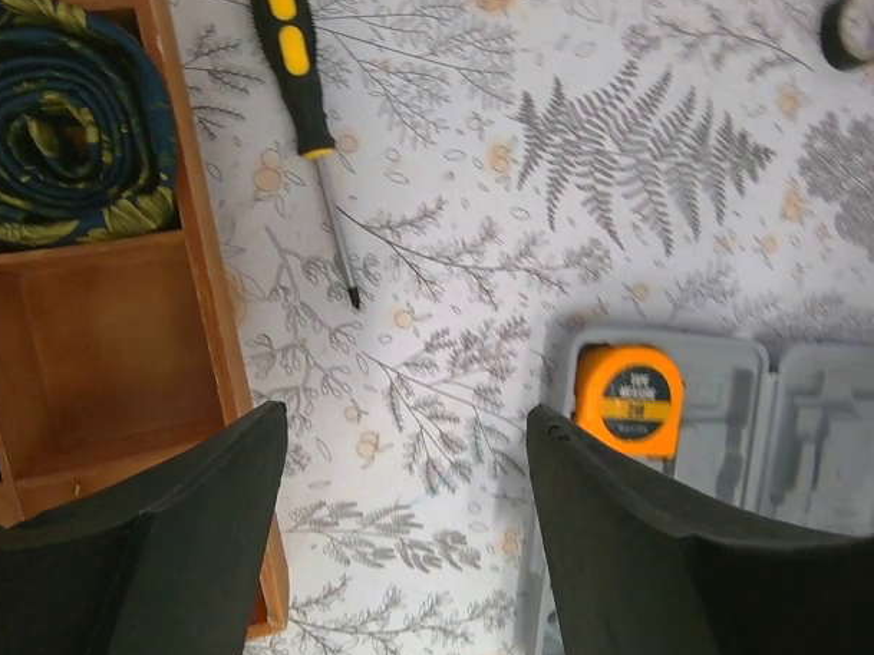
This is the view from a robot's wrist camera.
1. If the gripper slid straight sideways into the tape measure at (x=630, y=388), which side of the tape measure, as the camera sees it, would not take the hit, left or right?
right
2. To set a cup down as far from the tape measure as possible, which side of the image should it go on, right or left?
left
